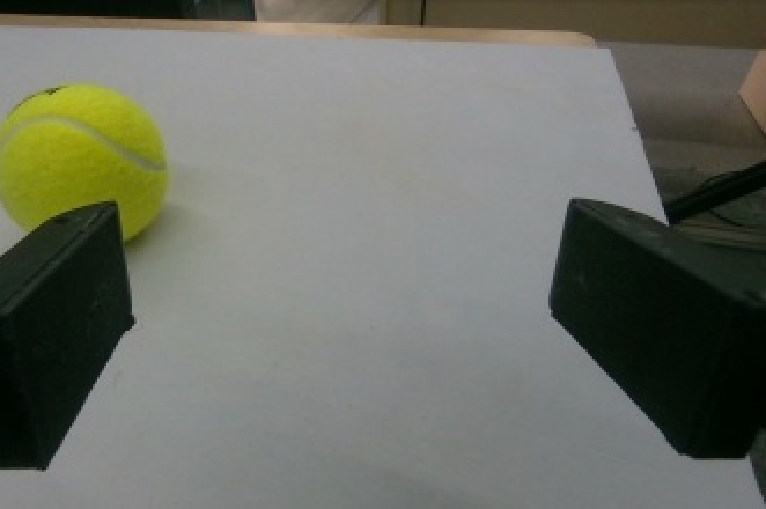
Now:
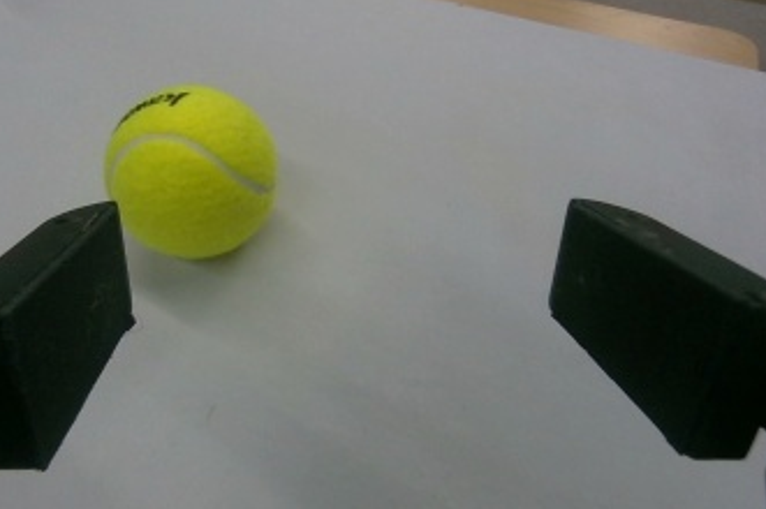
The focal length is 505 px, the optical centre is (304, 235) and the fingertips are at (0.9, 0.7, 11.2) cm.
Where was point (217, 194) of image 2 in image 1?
[101, 165]
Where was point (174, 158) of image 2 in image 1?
[54, 135]
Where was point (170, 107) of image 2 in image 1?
[48, 96]
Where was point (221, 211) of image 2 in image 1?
[107, 183]
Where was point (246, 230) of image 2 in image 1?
[141, 207]
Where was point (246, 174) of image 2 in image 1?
[129, 148]
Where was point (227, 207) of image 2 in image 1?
[114, 178]
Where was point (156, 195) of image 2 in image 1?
[40, 173]
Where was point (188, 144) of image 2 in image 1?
[67, 122]
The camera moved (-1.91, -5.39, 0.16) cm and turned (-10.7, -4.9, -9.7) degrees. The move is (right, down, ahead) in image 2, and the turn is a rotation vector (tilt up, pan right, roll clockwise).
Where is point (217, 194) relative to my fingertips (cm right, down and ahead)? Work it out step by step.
Same point in image 1: (101, 165)
Lens distortion: small
Corrected for the turn = (101, 165) rotated by (10.7, 4.9, 9.7) degrees = (164, 38)
Parallax in y = 38 - 194 = -156 px
Pixels from centre = 38 - 235 = -197 px
Depth = (focal length × move down - pixels from centre × move ahead) / parallax = (505 × (-5.39) - (-197) × 0.16) / (-156) = (-2721.95 - (-31.52)) / (-156) = -2690.43 / (-156) = 17.2 cm
Right of the camera = (x - centre x) × depth / focal length = (217 - 304) × 17.2 / 505 = -3.0 cm
Down from the camera = (y - centre y) × depth / focal length = (194 - 235) × 17.2 / 505 = -1.4 cm
From the fingertips = (right, down, depth) - fingertips = (-3.0, -1.4, 17.2) - (0.9, 0.7, 11.2) = (-3.9, -2.1, 6.0) cm
Between the fingers? no
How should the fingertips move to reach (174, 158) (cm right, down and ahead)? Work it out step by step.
Same point in image 1: (54, 135)
Lens distortion: small
Corrected for the turn = (54, 135) rotated by (10.7, 4.9, 9.7) degrees = (120, -1)
Parallax in y = -1 - 158 = -159 px
Pixels from centre = -1 - 235 = -236 px
Depth = (focal length × move down - pixels from centre × move ahead) / parallax = (505 × (-5.39) - (-236) × 0.16) / (-159) = (-2721.95 - (-37.76)) / (-159) = -2684.19 / (-159) = 16.9 cm
Right of the camera = (x - centre x) × depth / focal length = (174 - 304) × 16.9 / 505 = -4.4 cm
Down from the camera = (y - centre y) × depth / focal length = (158 - 235) × 16.9 / 505 = -2.6 cm
From the fingertips = (right, down, depth) - fingertips = (-4.4, -2.6, 16.9) - (0.9, 0.7, 11.2) = (-5.3, -3.3, 5.7) cm
Between the fingers? no
